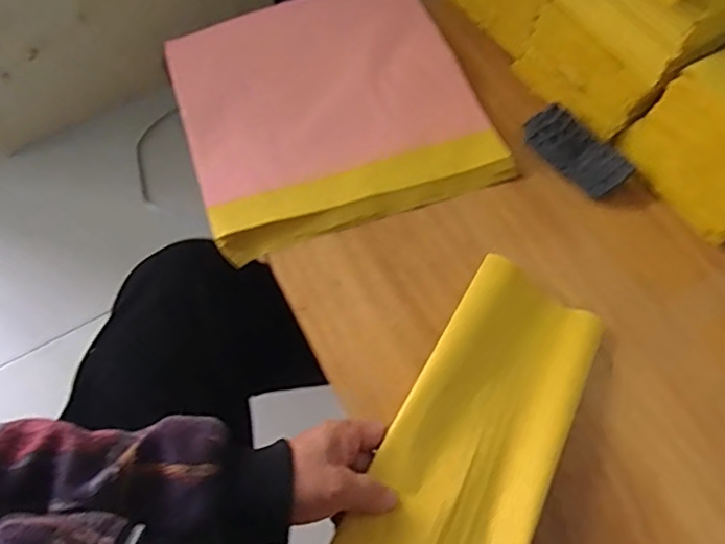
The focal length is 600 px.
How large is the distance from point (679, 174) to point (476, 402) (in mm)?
305

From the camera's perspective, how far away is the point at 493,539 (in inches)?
16.26

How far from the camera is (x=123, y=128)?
114.6 centimetres

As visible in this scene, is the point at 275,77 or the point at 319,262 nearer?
the point at 319,262

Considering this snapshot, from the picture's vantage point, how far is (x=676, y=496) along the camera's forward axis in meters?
0.464

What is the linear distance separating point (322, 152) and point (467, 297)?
0.671ft

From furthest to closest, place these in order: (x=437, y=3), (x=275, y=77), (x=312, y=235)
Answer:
(x=437, y=3), (x=275, y=77), (x=312, y=235)

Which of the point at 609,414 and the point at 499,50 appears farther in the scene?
the point at 499,50

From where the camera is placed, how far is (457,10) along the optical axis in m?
0.701

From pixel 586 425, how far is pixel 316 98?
15.73 inches

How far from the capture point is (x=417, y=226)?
0.563 metres

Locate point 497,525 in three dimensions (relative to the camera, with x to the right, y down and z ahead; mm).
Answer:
(93, 174, 417)

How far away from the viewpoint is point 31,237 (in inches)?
47.10

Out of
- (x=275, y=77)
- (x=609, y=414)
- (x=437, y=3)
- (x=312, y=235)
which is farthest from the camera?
(x=437, y=3)

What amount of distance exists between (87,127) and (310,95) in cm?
69.8

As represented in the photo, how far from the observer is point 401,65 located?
0.629 meters

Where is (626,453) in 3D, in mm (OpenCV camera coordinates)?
(208, 143, 480)

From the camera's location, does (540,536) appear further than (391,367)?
No

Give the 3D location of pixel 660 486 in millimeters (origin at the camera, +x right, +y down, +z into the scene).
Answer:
(229, 164, 468)

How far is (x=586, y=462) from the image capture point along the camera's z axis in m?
0.478

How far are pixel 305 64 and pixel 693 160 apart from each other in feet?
1.280

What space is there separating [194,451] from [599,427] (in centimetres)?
31.9

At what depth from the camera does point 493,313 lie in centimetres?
49.6
